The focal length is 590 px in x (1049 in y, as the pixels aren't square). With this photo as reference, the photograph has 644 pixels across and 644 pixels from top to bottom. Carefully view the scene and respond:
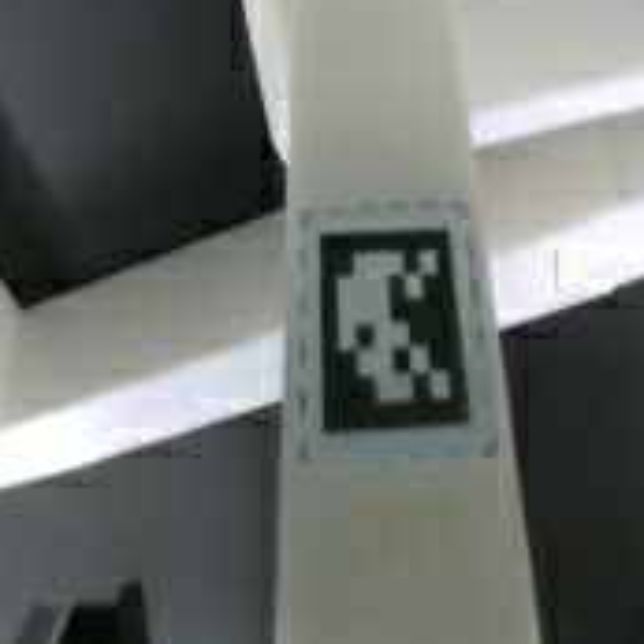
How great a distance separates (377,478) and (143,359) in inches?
5.52

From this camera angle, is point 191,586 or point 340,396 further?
point 191,586

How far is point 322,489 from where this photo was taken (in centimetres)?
7.4

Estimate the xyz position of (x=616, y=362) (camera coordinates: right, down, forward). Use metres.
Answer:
(0.120, 0.009, 0.234)

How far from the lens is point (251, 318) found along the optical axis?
0.616 ft

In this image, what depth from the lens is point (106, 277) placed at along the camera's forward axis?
0.710ft

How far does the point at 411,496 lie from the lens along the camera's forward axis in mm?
73

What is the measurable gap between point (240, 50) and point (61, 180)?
67 mm

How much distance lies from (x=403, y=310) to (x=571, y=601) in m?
0.306

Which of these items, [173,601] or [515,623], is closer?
[515,623]

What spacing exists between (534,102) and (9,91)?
0.148m

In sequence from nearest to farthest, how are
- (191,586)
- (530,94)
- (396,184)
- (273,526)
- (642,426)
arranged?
1. (396,184)
2. (530,94)
3. (642,426)
4. (273,526)
5. (191,586)

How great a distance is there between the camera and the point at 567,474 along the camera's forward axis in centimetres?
27.4

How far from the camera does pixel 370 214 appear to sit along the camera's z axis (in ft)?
0.293

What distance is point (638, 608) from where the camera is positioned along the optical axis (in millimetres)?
346

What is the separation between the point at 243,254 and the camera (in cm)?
19.8

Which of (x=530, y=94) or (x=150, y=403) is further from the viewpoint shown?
(x=150, y=403)

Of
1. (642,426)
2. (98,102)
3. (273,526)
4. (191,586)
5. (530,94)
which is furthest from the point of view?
(191,586)

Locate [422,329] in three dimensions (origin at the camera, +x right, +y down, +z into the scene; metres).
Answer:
(0.014, 0.001, 0.082)

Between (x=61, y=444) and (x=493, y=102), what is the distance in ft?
0.518

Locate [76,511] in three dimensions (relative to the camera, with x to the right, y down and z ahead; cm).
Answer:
(-11.9, 5.2, 29.4)

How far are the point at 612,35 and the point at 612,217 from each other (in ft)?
0.092

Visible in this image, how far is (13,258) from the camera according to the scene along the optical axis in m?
0.211
